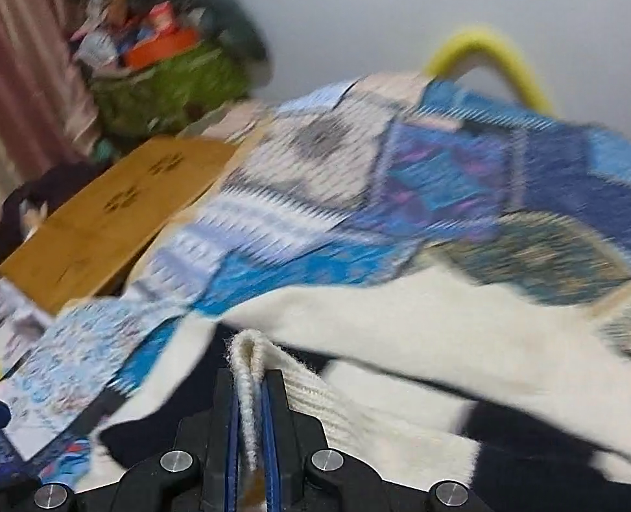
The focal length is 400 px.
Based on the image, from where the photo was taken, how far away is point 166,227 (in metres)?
0.575

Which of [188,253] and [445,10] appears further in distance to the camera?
[445,10]

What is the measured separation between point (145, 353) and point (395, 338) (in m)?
0.250

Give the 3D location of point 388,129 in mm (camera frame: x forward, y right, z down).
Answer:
(614, 121, -202)

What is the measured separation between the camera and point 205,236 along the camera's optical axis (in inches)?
21.11

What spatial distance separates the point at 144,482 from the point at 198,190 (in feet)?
2.194

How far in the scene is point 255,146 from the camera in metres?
0.679

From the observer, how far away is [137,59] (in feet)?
4.227

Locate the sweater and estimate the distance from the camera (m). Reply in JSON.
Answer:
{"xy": [450, 323], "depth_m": 0.267}

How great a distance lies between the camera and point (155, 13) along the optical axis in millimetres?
1244

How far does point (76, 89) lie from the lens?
1.492 meters

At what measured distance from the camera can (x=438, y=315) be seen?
0.275 m

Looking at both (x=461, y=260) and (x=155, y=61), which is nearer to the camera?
(x=461, y=260)

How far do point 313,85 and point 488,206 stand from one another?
4.287 feet

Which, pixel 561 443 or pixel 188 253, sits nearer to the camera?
pixel 561 443

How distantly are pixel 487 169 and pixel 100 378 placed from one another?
558mm

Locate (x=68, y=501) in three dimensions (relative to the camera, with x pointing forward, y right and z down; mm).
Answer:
(55, -46, 47)

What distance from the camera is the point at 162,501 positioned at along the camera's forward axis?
0.063 metres
